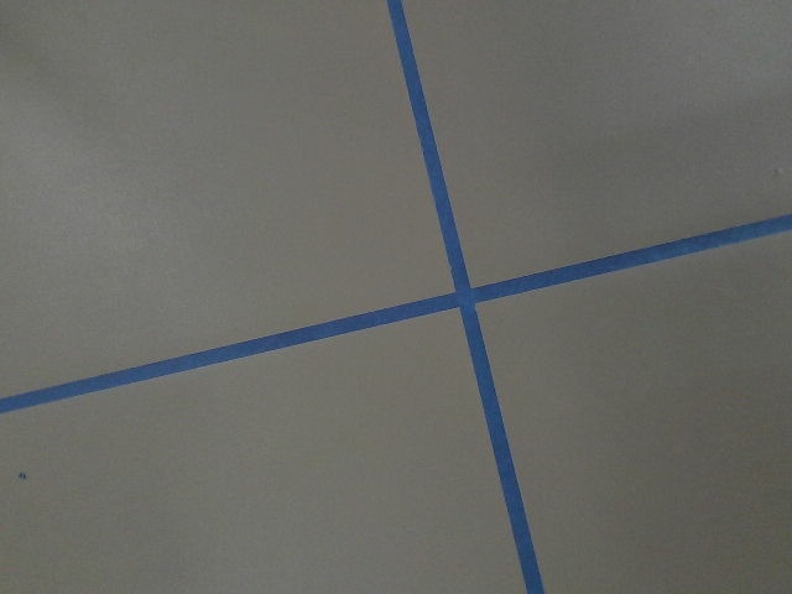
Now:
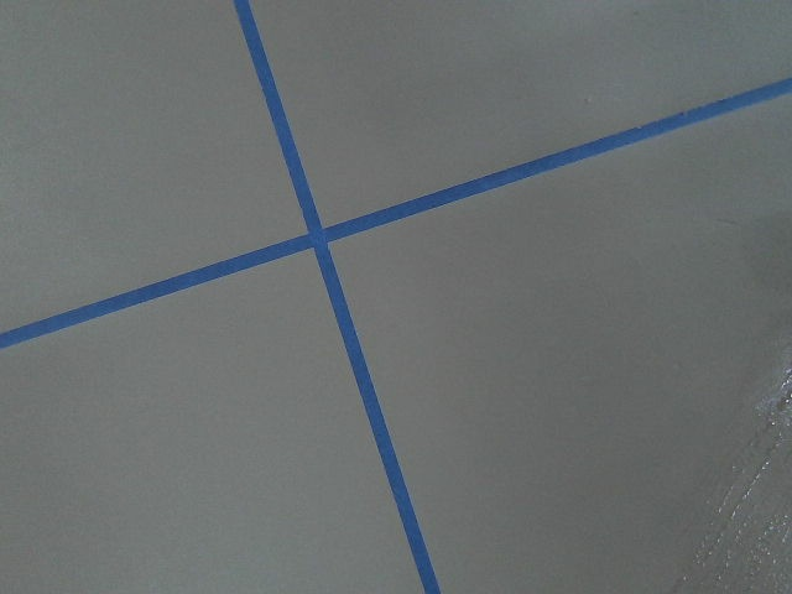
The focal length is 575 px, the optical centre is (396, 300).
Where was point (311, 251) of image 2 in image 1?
[456, 310]
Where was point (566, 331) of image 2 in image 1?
[745, 428]
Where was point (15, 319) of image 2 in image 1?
[151, 353]
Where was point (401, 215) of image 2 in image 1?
[558, 281]
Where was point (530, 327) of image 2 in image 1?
[701, 419]
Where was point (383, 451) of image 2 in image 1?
[519, 543]
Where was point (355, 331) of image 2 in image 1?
[498, 402]
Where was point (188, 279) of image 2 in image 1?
[326, 328]
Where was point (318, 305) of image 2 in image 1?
[460, 369]
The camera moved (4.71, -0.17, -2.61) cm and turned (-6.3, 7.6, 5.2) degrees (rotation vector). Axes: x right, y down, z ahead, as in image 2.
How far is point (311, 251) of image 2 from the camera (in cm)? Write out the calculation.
Match in image 1: (456, 310)
Lens distortion: small
Without the rotation = (456, 310) rotated by (6.3, -7.6, -5.2) degrees = (377, 245)
Shift in x = 377 - 311 = 66 px
Pixels from centre = 377 - 396 = -19 px
Depth = (focal length · move right - pixels from centre · move ahead) / shift = (575 · 4.71 - (-19) · (-2.61)) / 66 = (2708.25 - 49.59) / 66 = 2658.66 / 66 = 40.3 cm
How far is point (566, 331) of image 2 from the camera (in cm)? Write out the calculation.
Match in image 1: (745, 428)
Lens distortion: small
Without the rotation = (745, 428) rotated by (6.3, -7.6, -5.2) degrees = (650, 331)
Shift in x = 650 - 566 = 84 px
Pixels from centre = 650 - 396 = 254 px
Depth = (focal length · move right - pixels from centre · move ahead) / shift = (575 · 4.71 - 254 · (-2.61)) / 84 = (2708.25 - (-662.94)) / 84 = 3371.19 / 84 = 40.1 cm
